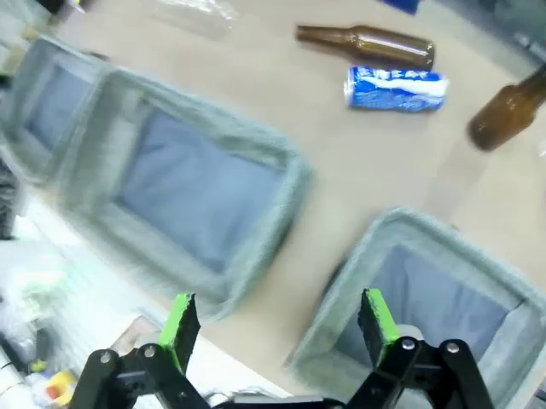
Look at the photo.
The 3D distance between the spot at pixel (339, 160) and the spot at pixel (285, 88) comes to 130 mm.
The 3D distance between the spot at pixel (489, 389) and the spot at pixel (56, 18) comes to 1245 mm.
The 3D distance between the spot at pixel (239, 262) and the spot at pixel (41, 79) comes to 593 mm.
